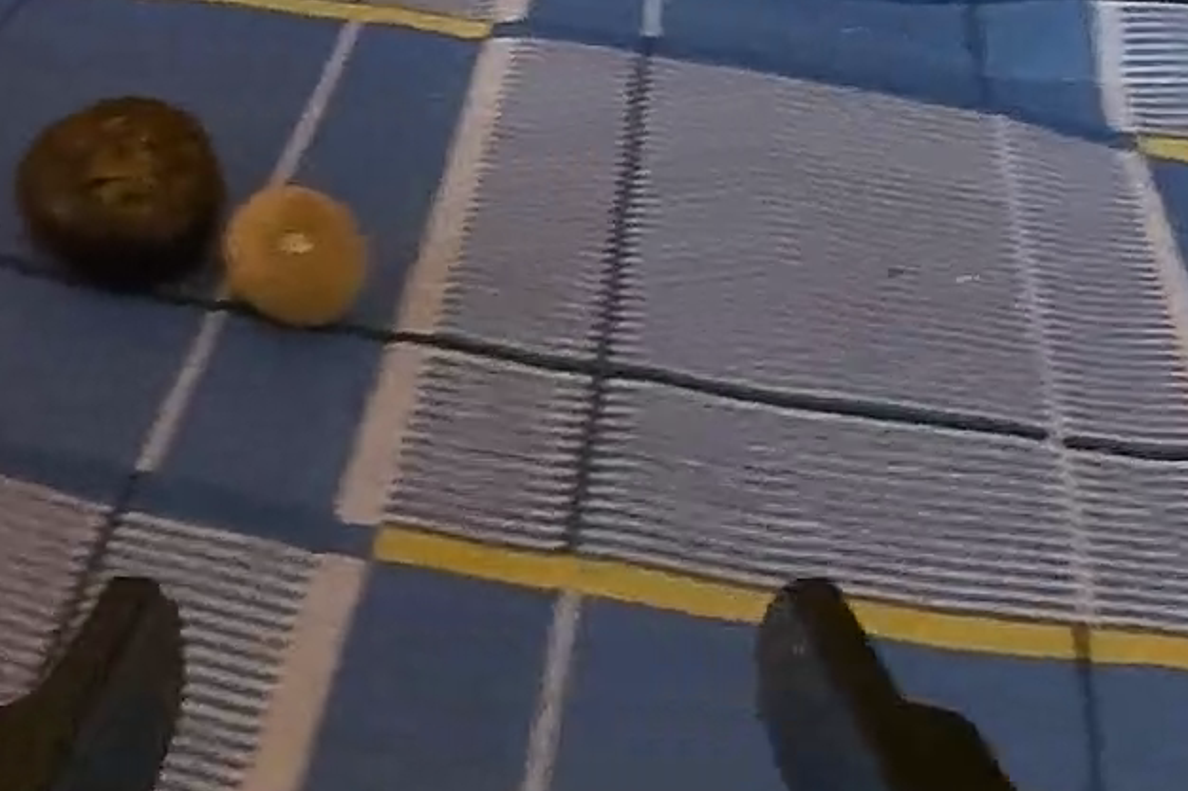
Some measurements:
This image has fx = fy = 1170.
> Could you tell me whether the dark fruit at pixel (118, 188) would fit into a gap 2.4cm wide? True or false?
False.
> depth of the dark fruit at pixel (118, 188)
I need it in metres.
0.222m.
